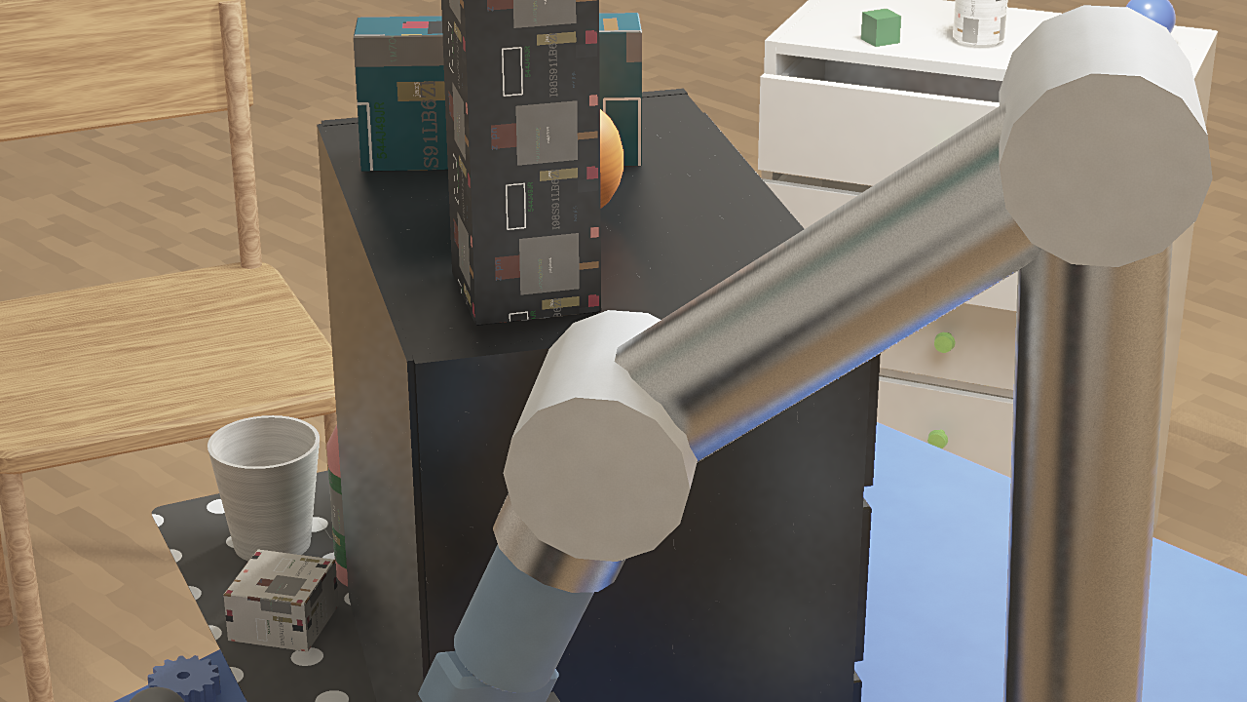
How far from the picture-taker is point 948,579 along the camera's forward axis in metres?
1.62

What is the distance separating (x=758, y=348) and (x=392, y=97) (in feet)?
1.54

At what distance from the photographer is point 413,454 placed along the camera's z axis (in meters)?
1.14

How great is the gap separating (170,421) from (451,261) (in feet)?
4.36

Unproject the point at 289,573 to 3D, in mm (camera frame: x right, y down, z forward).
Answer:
(-237, 158, 1548)

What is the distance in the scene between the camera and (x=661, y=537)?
3.177 ft

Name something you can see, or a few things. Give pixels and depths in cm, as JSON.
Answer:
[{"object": "box", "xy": [282, 600], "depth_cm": 151.7}, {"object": "gear", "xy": [188, 679], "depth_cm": 147.6}]

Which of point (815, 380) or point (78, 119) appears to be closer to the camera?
point (815, 380)

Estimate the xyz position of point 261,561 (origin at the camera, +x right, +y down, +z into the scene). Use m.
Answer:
(-0.260, 0.151, 1.563)

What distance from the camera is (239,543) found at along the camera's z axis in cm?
163.5

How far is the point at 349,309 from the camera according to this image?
1.36 m

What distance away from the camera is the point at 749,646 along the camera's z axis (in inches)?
48.99

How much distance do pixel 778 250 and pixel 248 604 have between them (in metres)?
0.70

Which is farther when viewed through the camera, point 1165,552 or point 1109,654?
point 1165,552

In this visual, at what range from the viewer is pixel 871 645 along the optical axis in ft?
5.04

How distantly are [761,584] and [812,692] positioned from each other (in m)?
0.09

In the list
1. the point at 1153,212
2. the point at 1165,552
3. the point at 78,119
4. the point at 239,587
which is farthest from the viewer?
the point at 78,119

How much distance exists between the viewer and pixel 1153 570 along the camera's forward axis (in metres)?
1.63
